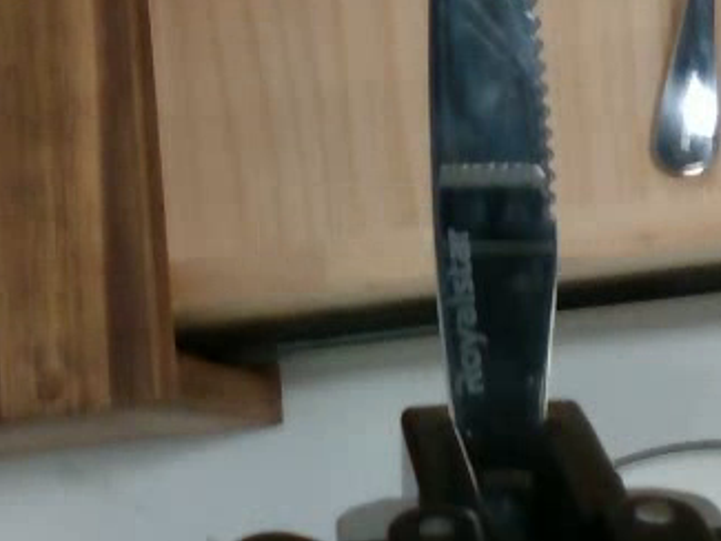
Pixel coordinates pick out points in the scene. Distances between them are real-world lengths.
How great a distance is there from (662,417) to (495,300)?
1.009 feet

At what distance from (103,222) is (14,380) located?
0.173ft

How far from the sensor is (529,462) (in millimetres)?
190

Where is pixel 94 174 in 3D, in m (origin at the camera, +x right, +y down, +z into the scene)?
(-0.078, -0.028, 0.390)

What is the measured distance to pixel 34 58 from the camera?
398mm

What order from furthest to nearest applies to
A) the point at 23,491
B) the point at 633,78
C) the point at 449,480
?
the point at 23,491
the point at 633,78
the point at 449,480

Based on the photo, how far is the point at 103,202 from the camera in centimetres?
38.9

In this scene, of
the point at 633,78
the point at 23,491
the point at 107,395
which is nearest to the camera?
the point at 107,395

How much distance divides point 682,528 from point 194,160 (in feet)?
1.221

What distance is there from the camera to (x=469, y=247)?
0.184 meters

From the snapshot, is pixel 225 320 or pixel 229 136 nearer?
pixel 225 320

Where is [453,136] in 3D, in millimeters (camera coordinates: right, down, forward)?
(12, -18, 181)

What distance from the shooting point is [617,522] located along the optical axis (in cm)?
15.3

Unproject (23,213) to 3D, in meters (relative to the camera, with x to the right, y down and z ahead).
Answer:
(-0.099, -0.017, 0.392)

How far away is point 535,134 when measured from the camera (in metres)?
0.180

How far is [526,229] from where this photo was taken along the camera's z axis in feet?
0.600

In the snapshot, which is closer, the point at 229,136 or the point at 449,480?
the point at 449,480

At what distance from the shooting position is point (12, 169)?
394mm

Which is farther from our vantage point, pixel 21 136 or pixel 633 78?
pixel 633 78

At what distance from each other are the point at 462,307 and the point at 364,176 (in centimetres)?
30.5

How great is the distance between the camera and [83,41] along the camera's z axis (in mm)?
396

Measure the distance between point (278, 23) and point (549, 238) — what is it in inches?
13.18

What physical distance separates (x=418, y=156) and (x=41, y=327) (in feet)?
0.532
